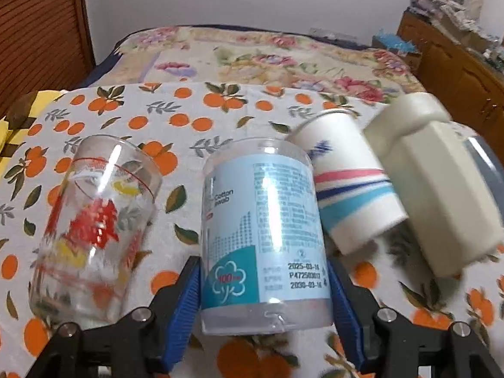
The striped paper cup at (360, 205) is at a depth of 15.1 centimetres.
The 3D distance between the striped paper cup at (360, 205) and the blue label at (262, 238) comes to 8.3 centimetres.
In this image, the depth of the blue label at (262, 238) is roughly 9.2 centimetres.
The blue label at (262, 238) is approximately 4.8 centimetres in width.
